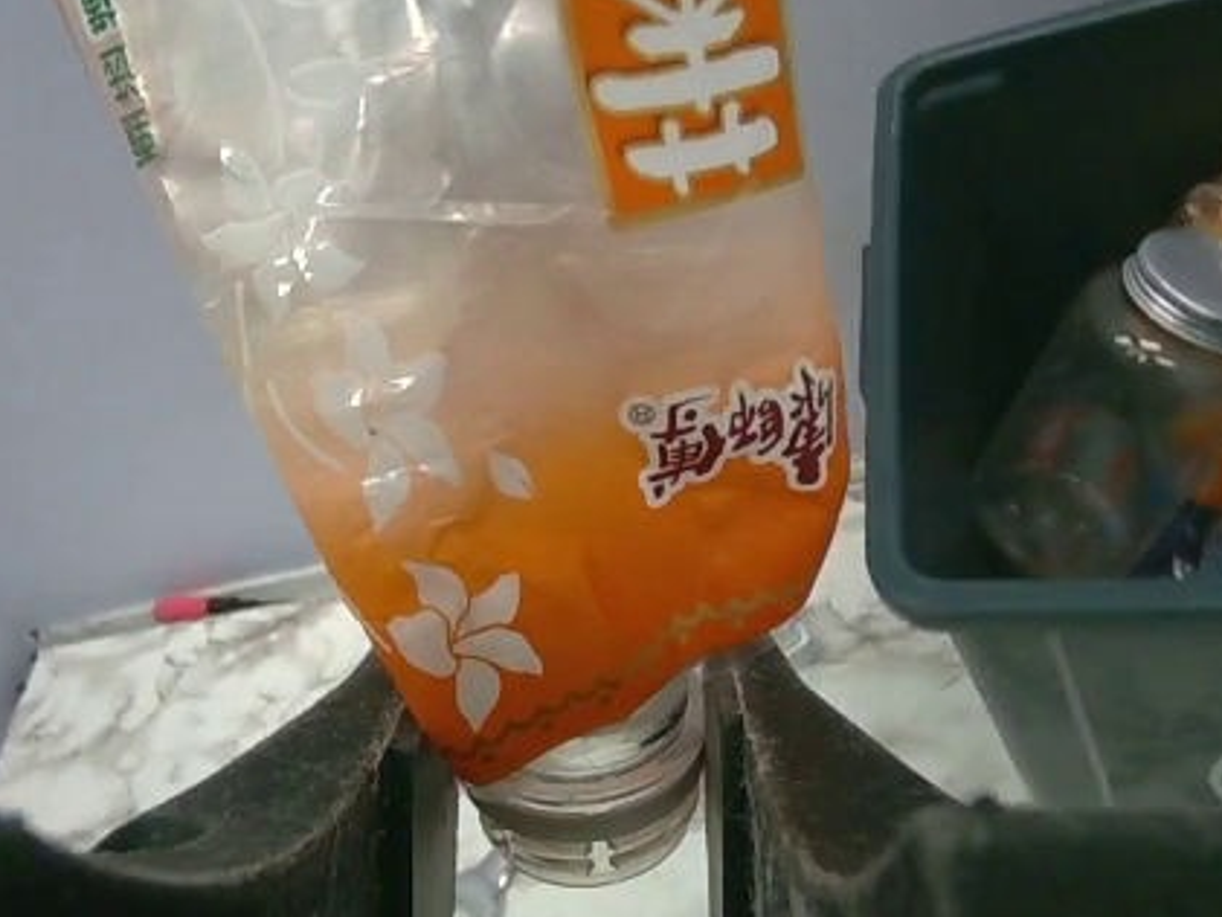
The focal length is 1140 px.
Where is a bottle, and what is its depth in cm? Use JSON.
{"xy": [1139, 393], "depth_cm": 38.4}
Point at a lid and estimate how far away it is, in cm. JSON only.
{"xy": [1197, 285], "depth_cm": 37.0}
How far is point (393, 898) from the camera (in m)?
0.084
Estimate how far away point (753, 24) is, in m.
0.094
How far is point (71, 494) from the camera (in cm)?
87.5
